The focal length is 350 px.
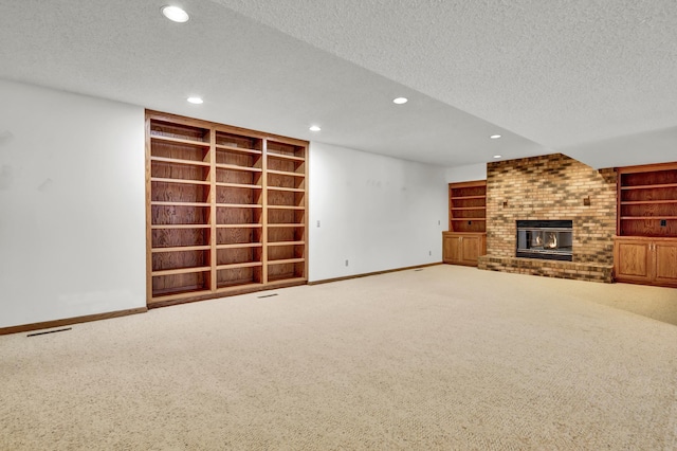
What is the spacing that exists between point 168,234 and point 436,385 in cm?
418

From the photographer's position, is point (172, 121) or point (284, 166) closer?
point (172, 121)

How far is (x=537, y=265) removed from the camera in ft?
23.3

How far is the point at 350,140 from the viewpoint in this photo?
20.1ft

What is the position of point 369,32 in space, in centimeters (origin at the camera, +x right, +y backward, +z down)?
(16, -177, -97)

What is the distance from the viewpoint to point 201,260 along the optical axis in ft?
17.5

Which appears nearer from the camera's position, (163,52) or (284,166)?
(163,52)

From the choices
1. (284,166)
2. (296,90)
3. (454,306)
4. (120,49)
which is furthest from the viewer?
(284,166)

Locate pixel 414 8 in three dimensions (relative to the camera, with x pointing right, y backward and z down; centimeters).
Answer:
(34, -156, -97)

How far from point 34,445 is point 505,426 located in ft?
8.10

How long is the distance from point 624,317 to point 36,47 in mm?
6395

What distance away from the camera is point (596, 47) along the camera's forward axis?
192 cm

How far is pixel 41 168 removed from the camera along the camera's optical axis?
12.3ft

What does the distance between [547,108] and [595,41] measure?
127cm

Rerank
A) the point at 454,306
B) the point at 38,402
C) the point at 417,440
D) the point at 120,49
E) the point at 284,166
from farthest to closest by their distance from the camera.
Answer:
the point at 284,166 → the point at 454,306 → the point at 120,49 → the point at 38,402 → the point at 417,440

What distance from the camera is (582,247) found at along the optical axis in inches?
272

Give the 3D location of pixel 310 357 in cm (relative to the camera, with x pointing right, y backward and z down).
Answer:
(-23, -291, 109)

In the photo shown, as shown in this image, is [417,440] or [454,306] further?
[454,306]

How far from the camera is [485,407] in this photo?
2.12 metres

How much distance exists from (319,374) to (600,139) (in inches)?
167

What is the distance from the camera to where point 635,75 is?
2320 mm

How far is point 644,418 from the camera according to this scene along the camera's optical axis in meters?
1.99

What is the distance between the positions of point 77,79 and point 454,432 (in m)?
4.48
